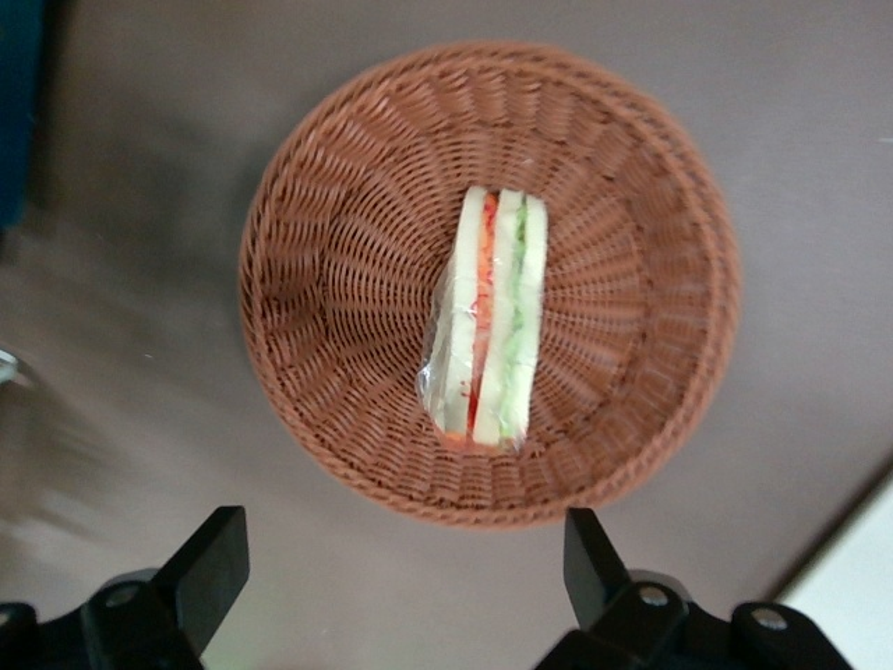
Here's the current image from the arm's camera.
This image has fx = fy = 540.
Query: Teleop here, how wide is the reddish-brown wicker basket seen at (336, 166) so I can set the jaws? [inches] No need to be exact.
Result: Around 11 in, I'd say.
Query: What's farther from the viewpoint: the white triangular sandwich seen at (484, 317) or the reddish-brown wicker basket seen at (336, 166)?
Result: The reddish-brown wicker basket, by depth.
